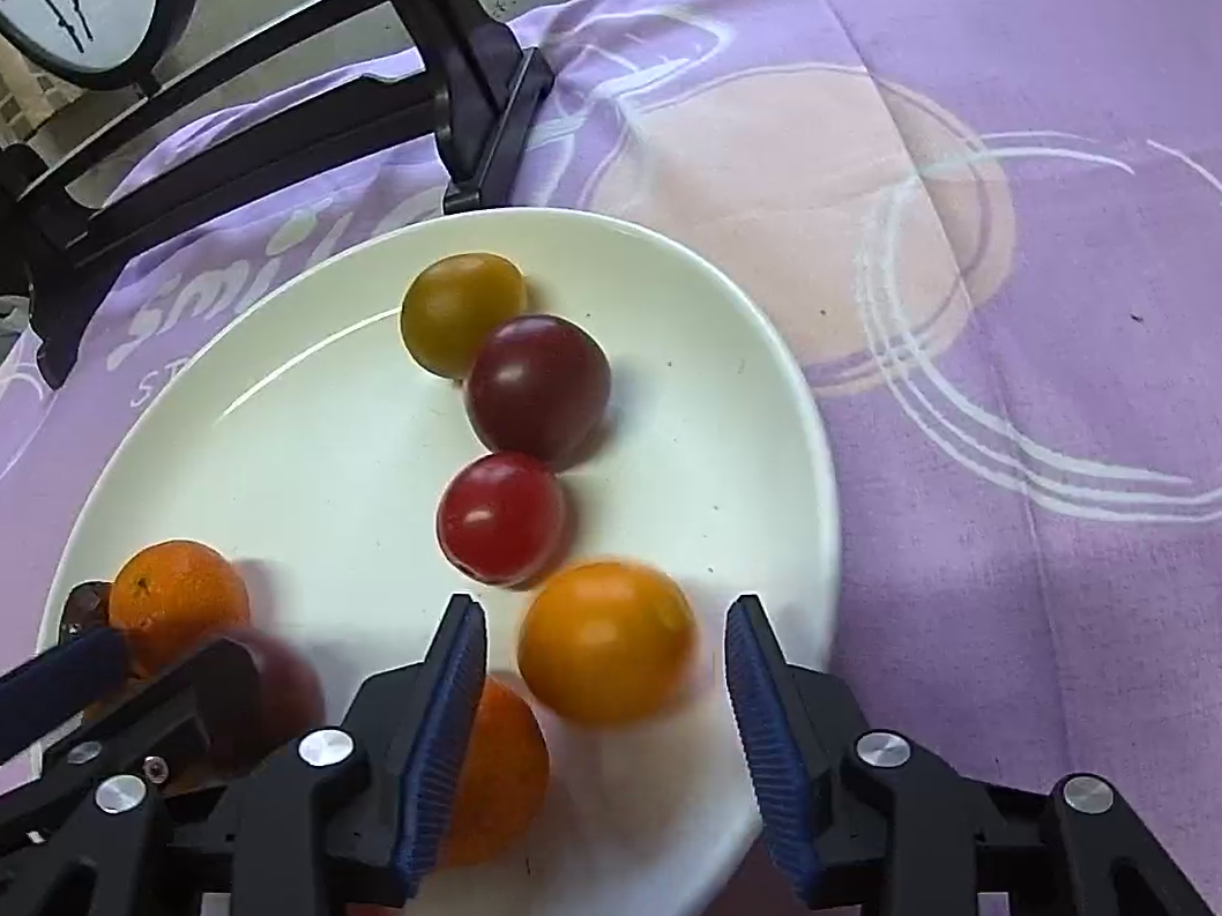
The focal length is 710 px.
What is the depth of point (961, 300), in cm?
18.0
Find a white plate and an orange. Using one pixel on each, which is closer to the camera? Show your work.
White plate: pixel (303, 447), depth ≈ 23.5 cm
Orange: pixel (604, 640), depth ≈ 12.2 cm
Compare the depths: 12.2 < 23.5
Closer: orange
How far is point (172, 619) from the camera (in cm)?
16.5
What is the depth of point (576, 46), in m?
0.359
